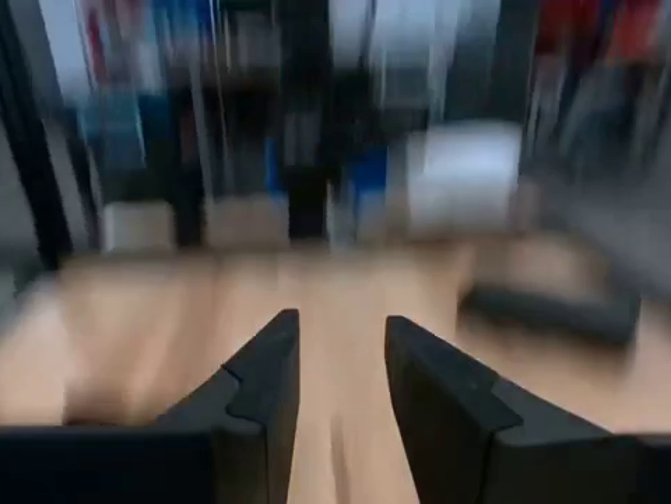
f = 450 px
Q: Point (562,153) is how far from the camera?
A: 11.1 ft.
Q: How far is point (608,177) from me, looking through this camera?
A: 11.7 ft.
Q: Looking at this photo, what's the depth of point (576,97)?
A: 10.6 ft.
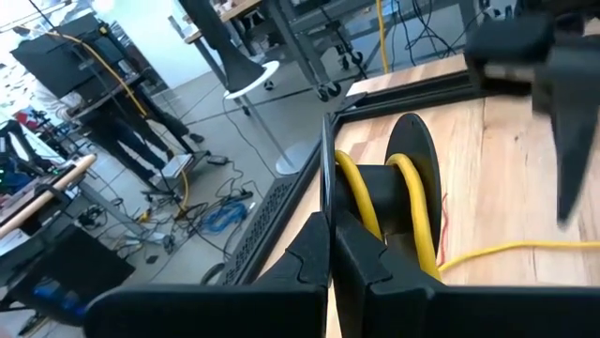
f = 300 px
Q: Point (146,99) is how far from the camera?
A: 8.1 ft.
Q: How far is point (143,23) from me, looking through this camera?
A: 16.5 ft.
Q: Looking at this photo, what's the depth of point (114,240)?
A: 7.8 ft.
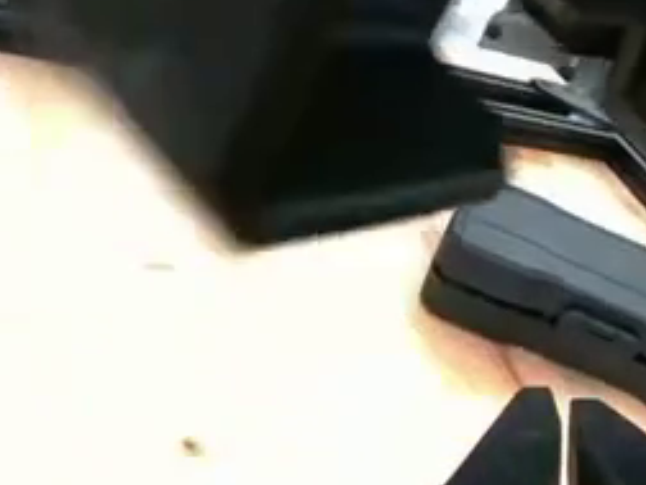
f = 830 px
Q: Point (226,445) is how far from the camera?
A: 0.9 ft.
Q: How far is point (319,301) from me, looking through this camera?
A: 1.1 ft.
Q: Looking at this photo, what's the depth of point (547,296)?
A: 1.1 ft.
